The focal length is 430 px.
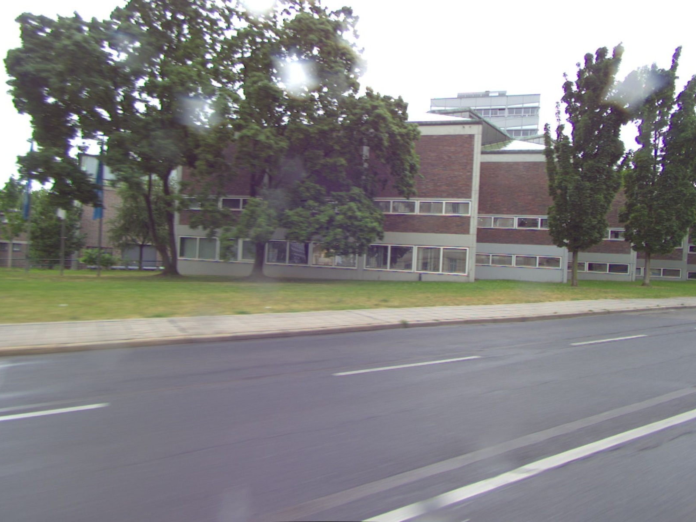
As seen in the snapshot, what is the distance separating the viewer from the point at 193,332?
8365 millimetres

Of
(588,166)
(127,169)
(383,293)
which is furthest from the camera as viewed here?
(588,166)

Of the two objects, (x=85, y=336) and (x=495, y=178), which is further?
(x=495, y=178)

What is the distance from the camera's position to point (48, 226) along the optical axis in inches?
1735

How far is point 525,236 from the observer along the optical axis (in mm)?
33662

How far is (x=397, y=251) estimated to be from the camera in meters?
28.6

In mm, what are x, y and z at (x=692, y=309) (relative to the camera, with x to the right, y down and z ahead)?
(13025, 1755, 16841)

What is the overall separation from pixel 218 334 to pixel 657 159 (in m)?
34.9

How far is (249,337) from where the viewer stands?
857 cm

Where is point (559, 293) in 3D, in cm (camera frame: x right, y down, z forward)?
(953, 141, 1982)

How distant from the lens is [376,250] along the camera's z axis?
2888 centimetres

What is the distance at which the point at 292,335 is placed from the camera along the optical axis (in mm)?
8936

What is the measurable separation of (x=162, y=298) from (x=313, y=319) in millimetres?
4569

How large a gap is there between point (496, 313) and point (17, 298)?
42.5 ft

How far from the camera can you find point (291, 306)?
12.3 m

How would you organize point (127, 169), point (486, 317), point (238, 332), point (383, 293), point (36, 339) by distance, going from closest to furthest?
point (36, 339), point (238, 332), point (486, 317), point (383, 293), point (127, 169)

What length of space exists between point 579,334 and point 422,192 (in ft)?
62.6

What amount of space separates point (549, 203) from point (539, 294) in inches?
465

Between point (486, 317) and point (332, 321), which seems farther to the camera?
point (486, 317)

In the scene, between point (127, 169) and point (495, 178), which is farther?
point (495, 178)

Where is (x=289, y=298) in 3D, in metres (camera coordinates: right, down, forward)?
(-1.86, 1.13, 13.34)

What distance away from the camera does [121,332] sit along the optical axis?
7938mm

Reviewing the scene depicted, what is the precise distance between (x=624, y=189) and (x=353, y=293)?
90.0 feet
